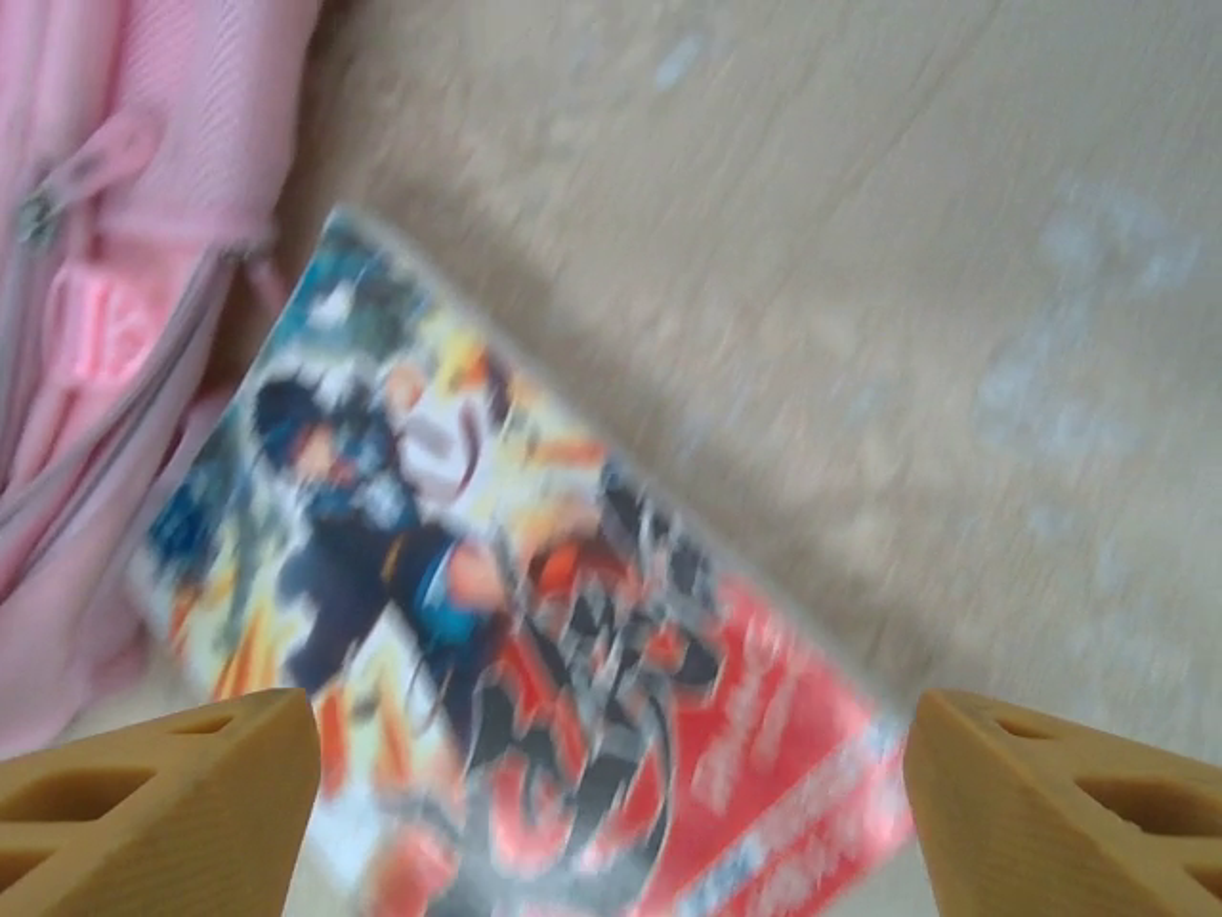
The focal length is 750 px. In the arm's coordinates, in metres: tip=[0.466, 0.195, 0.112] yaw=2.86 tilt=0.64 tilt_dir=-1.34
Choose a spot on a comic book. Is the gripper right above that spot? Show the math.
Comic book: at (516, 631)
Spot straight below the gripper: (735, 635)
Gap right in the picture ≈ -0.055 m
Gap up in the picture ≈ -0.002 m
Picture right, in the arm's axes = (cos(yaw), sin(yaw)) = (cos(2.86), sin(2.86)) = (-0.961, 0.278)
Picture up, in the arm's axes = (-sin(yaw), cos(yaw)) = (-0.278, -0.961)
Move = gap right · picture right + gap up · picture up = -0.055 · (-0.961, 0.278) + (-0.002) · (-0.278, -0.961) = (0.053, -0.013) m
Goal = tip + move = (0.466, 0.195) + (0.053, -0.013) = (0.519, 0.182) m
Distance to move = √(0.053² + (-0.013)²) = 0.055 m
Lined up (within 0.02 m)? 0.055 ≥ 0.02, so no
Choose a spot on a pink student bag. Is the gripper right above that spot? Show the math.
Pink student bag: at (115, 287)
Spot straight below the gripper: (735, 635)
Gap right in the picture ≈ -0.167 m
Gap up in the picture ≈ 0.090 m
Picture right, in the arm's axes = (cos(yaw), sin(yaw)) = (cos(2.86), sin(2.86)) = (-0.961, 0.278)
Picture up, in the arm's axes = (-sin(yaw), cos(yaw)) = (-0.278, -0.961)
Move = gap right · picture right + gap up · picture up = -0.167 · (-0.961, 0.278) + 0.090 · (-0.278, -0.961) = (0.135, -0.133) m
Goal = tip + move = (0.466, 0.195) + (0.135, -0.133) = (0.601, 0.062) m
Distance to move = √(0.135² + (-0.133)²) = 0.190 m
Lined up (within 0.02 m)? 0.190 ≥ 0.02, so no
